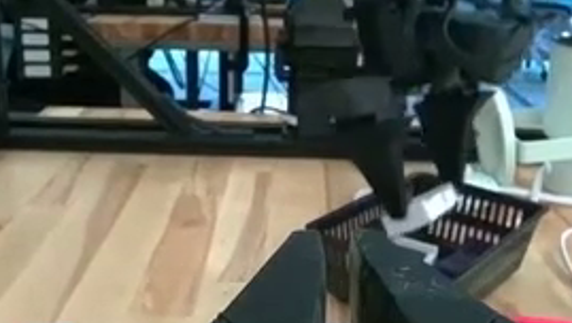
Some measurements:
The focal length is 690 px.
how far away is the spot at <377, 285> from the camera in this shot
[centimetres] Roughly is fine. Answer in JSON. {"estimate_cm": 9}
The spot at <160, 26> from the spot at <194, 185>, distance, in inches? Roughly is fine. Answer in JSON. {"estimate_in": 44}
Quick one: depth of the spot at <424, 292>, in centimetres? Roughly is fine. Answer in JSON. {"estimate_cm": 8}
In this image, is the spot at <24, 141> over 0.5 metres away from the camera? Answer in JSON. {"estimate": true}
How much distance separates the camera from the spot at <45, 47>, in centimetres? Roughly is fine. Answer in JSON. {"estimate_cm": 182}
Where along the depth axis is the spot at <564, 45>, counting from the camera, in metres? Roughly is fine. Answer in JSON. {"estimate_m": 0.63}
